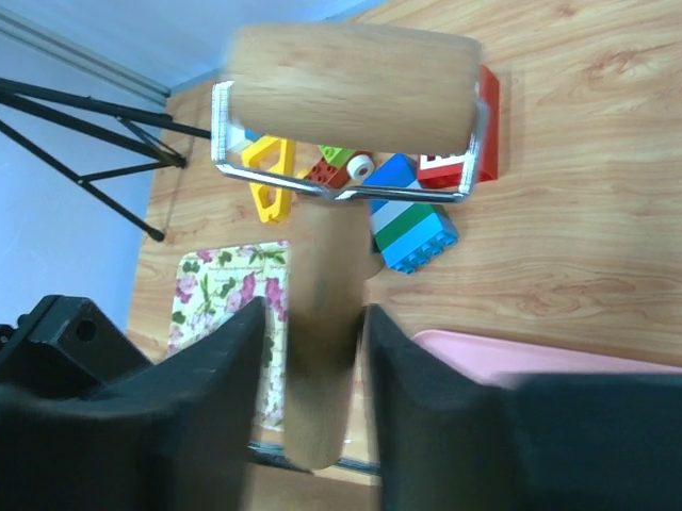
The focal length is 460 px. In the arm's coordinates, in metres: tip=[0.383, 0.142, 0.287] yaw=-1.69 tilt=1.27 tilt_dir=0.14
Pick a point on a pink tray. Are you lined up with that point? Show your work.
Pink tray: at (492, 361)
Where the gripper would land if it went straight down: (550, 356)
Offset right in the image ≈ -0.045 m
Offset up in the image ≈ -0.001 m
Image right, in the arm's axes = (cos(yaw), sin(yaw)) = (cos(-1.69), sin(-1.69)) = (-0.119, -0.993)
Image up, in the arm's axes = (-sin(yaw), cos(yaw)) = (0.993, -0.119)
Move = offset right × image right + offset up × image up = -0.045 × (-0.119, -0.993) + (-0.001) × (0.993, -0.119) = (0.004, 0.045) m
Target = tip + move = (0.383, 0.142) + (0.004, 0.045) = (0.387, 0.187) m
Distance to move = √(0.004² + 0.045²) = 0.045 m
Lined up (within 0.02 m)? 0.045 ≥ 0.02, so no
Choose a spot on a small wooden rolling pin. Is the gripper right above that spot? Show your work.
Small wooden rolling pin: at (364, 87)
Where the gripper would land if it went straight down: (550, 356)
Offset right in the image ≈ 0.052 m (measured in the arm's xy plane; from this camera angle, the point appears left of the landing spot)
Offset up in the image ≈ 0.034 m
Image right, in the arm's axes = (cos(yaw), sin(yaw)) = (cos(-1.69), sin(-1.69)) = (-0.119, -0.993)
Image up, in the arm's axes = (-sin(yaw), cos(yaw)) = (0.993, -0.119)
Move = offset right × image right + offset up × image up = 0.052 × (-0.119, -0.993) + 0.034 × (0.993, -0.119) = (0.028, -0.056) m
Target = tip + move = (0.383, 0.142) + (0.028, -0.056) = (0.411, 0.086) m
Distance to move = √(0.028² + (-0.056)²) = 0.063 m
Lined up (within 0.02 m)? 0.063 ≥ 0.02, so no
